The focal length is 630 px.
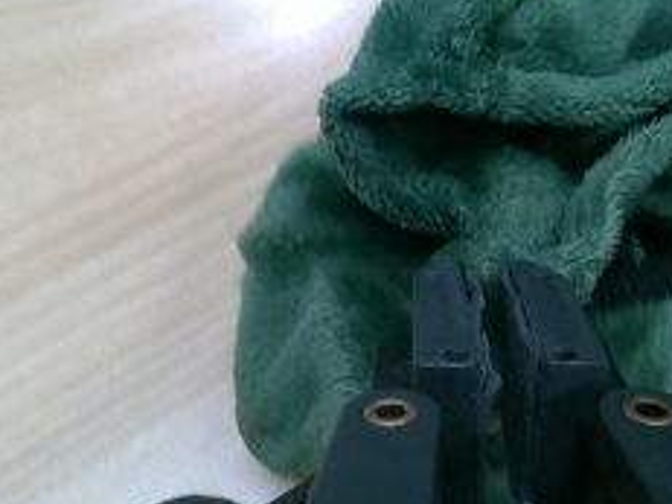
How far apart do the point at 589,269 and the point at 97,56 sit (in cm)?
20.2

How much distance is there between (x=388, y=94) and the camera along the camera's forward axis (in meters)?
0.11

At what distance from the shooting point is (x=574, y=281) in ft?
0.33

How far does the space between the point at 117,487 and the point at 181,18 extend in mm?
172

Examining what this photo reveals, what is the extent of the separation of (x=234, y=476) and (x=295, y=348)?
55mm

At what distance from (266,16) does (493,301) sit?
19.2 cm

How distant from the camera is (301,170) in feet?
0.46

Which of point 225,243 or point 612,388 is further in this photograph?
point 225,243

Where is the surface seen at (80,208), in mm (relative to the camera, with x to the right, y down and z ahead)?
(-78, -13, 207)

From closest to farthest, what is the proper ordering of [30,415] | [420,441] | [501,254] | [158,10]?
[420,441] < [501,254] < [30,415] < [158,10]

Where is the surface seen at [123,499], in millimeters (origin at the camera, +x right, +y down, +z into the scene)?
(-52, 62, 162)

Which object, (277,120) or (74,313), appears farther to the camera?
(277,120)

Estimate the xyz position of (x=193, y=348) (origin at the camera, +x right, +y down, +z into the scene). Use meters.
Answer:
(-0.039, 0.027, 0.183)

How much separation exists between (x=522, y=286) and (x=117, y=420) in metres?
0.12

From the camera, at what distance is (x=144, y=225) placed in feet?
0.67

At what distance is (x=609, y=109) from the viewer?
109mm

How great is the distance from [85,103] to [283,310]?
131 millimetres

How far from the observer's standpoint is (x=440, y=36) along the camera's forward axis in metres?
0.11

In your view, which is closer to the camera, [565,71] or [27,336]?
[565,71]

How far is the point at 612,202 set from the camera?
10.5cm

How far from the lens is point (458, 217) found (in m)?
0.12

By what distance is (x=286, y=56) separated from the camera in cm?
24.3

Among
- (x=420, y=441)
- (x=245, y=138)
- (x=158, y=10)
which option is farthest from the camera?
(x=158, y=10)
